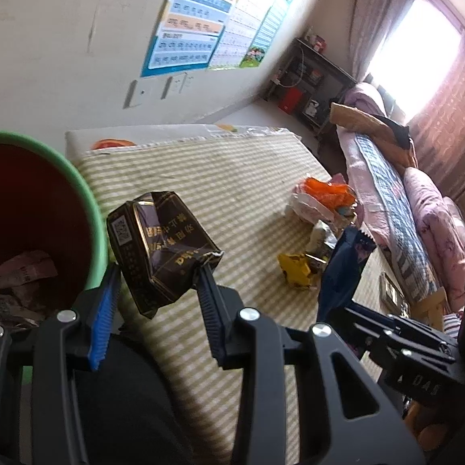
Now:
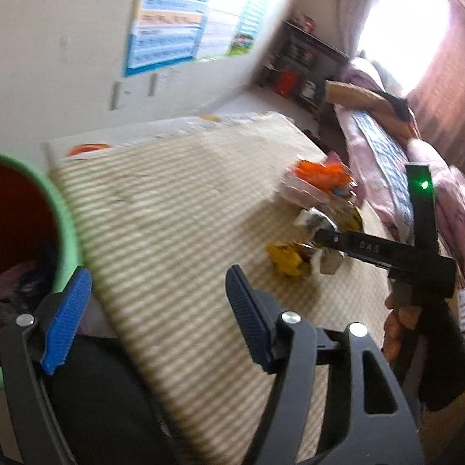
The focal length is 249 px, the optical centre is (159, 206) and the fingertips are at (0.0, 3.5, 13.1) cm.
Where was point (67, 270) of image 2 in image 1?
[100, 265]
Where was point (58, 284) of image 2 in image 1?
[93, 279]
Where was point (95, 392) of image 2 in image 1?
[121, 391]
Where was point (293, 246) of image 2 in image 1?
[303, 257]
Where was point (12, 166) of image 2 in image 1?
[38, 151]
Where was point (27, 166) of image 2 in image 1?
[54, 153]
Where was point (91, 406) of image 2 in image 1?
[117, 405]
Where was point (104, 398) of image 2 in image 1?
[130, 397]
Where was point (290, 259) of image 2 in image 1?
[301, 269]
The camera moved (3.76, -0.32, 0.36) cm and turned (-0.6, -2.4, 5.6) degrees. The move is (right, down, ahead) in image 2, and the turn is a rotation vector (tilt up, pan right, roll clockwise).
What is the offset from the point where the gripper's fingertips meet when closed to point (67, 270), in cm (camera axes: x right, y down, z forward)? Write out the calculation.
Same point in image 1: (100, 265)
Lens distortion: too large to triangulate
Estimated depth ≈ 17.6 cm
Right of the camera ≈ -7.0 cm
Down from the camera ≈ 4.9 cm
From the fingertips = (right, down, depth) − fingertips = (-7.0, 4.9, 17.6) − (0.0, 3.5, 13.1) = (-7.0, 1.4, 4.5) cm
Would the fingertips close on that exact spot? no
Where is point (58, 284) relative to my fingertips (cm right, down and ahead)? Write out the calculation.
Same point in image 1: (93, 279)
Lens distortion: too large to triangulate
Estimated depth ≈ 16.5 cm
Right of the camera ≈ -7.4 cm
Down from the camera ≈ 5.8 cm
From the fingertips = (right, down, depth) − fingertips = (-7.4, 5.8, 16.5) − (0.0, 3.5, 13.1) = (-7.4, 2.3, 3.4) cm
Would the fingertips close on that exact spot? no
